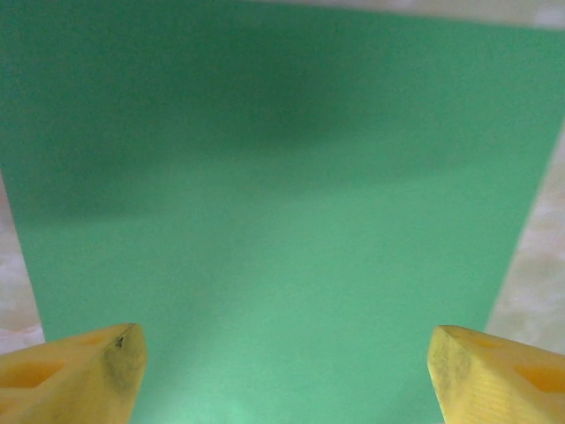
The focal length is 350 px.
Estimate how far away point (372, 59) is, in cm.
11.1
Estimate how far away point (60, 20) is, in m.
0.10
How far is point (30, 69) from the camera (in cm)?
10.0
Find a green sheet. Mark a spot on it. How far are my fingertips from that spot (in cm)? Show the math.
Where the fingertips would meet: pixel (286, 320), depth ≈ 9.5 cm
Green sheet: pixel (291, 189), depth ≈ 12.6 cm
Forward = object depth - fingertip depth = 12.6 - 9.5 = 3.1 cm
Right of the fingertips ≈ 0.2 cm
Down from the fingertips ≈ -3.8 cm
Distance = √(forward² + right² + down²) = √(3.1² + 0.2² + (-3.8)²) = 4.9 cm
